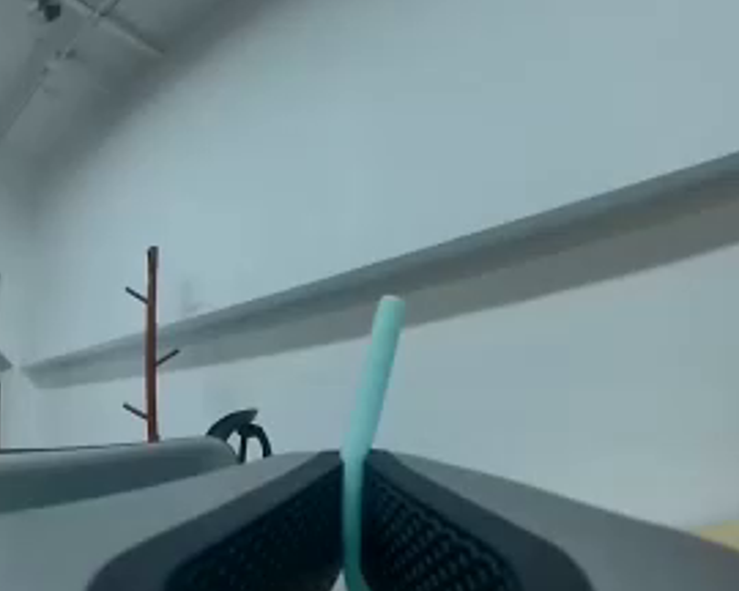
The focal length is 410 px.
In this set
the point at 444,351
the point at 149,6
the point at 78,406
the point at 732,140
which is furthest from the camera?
the point at 78,406

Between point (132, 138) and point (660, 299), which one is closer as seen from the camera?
point (660, 299)

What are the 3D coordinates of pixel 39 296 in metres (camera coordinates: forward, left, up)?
(2.271, 2.153, -0.055)

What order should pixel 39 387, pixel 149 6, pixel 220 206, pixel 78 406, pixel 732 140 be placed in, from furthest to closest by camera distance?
pixel 39 387 → pixel 78 406 → pixel 149 6 → pixel 220 206 → pixel 732 140

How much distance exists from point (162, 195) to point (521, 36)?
58.89 inches

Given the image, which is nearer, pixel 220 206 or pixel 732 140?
pixel 732 140

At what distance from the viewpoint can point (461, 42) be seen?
1014 millimetres

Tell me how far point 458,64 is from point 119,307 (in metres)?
1.65

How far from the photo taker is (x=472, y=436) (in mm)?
990

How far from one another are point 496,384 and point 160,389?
4.496 ft

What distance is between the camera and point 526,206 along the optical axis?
862 mm

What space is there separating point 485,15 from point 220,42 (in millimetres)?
1310

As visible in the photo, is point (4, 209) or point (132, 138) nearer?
point (132, 138)

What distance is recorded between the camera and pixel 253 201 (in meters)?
1.31

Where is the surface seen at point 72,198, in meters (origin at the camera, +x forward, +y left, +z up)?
(2.241, 1.902, 0.588)

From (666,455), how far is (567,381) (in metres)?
0.27

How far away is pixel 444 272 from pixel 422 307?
0.11 m

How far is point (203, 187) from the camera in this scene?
1.47 metres

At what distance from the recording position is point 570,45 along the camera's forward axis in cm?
85.7

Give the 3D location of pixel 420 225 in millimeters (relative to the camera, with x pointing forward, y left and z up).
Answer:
(986, -124, 168)

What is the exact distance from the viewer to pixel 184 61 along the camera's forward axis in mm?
1809

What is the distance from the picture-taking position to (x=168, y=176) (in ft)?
5.34

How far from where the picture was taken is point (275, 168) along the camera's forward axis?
128.7cm
